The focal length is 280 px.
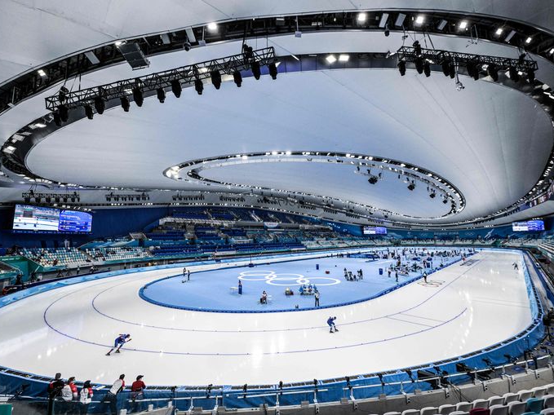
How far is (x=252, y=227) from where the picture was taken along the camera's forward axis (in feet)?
200

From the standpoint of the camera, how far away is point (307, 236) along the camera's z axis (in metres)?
67.6

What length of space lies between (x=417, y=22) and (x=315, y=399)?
9303 mm

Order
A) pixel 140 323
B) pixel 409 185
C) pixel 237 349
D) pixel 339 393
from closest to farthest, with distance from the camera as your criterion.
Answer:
pixel 339 393 → pixel 237 349 → pixel 140 323 → pixel 409 185

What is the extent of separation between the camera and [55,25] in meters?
7.01

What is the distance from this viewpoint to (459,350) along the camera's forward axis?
922cm

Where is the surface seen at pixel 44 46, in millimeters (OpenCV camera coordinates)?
(-6285, -4377, 7804)

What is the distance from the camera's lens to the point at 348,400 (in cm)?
579

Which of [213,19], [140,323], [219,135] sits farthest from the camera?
[219,135]

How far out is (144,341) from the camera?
11056 millimetres

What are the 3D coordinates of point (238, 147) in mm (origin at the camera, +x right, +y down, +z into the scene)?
(-2680, -4208, 19808)

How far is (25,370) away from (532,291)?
23.4 meters

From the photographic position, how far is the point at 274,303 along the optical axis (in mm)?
16408

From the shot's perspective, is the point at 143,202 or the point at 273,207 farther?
the point at 273,207

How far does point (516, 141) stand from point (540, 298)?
8253 mm

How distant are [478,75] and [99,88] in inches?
496

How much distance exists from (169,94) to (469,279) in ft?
88.8

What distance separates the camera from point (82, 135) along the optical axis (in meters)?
15.4

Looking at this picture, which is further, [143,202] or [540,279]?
[143,202]

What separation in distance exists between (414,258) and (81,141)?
40685 millimetres

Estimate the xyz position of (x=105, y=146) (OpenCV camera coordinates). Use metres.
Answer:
(-10.45, -3.74, 17.47)

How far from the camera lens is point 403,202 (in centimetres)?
4239

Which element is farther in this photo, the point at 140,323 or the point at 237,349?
the point at 140,323
